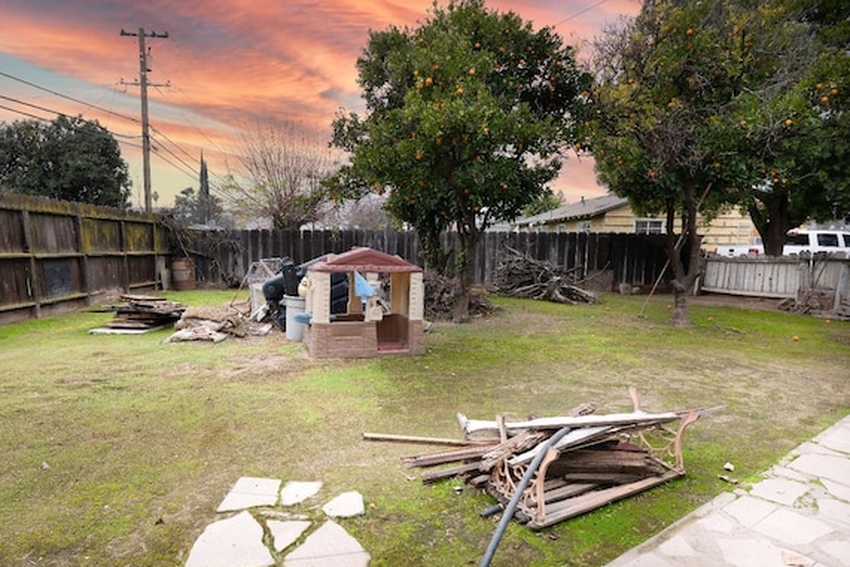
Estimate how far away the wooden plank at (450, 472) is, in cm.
319.5
